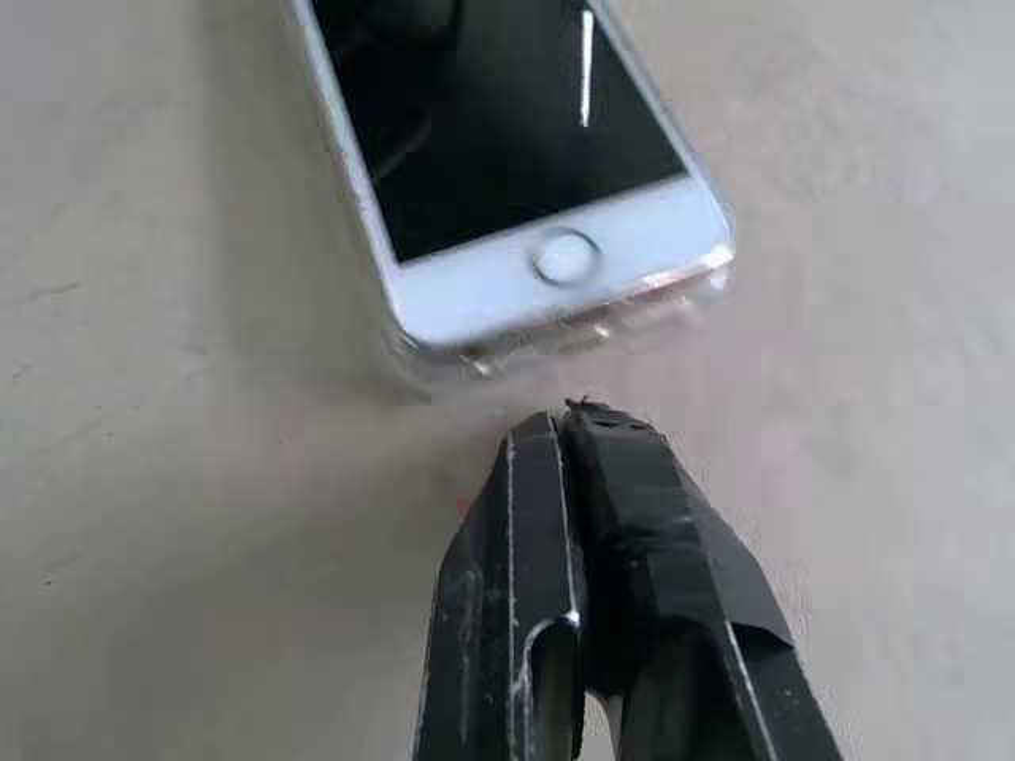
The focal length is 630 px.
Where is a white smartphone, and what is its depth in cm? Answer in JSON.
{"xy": [536, 206], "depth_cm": 10.0}
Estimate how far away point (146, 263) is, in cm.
11.4
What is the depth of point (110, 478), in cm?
10.2
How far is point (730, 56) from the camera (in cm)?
13.2
